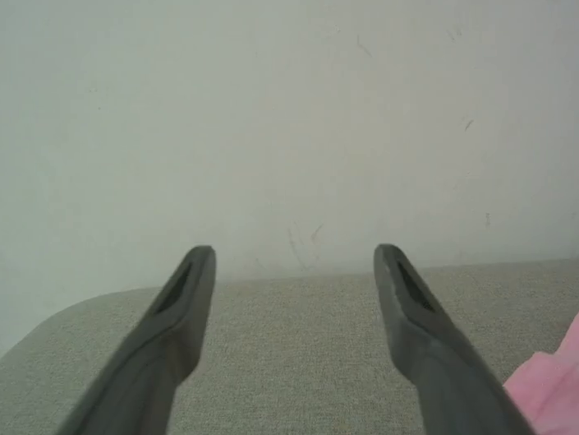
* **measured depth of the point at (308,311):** 38.9 cm
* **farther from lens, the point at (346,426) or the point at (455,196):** the point at (455,196)
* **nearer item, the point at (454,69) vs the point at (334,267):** the point at (454,69)
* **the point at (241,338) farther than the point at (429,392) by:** 29.6 cm
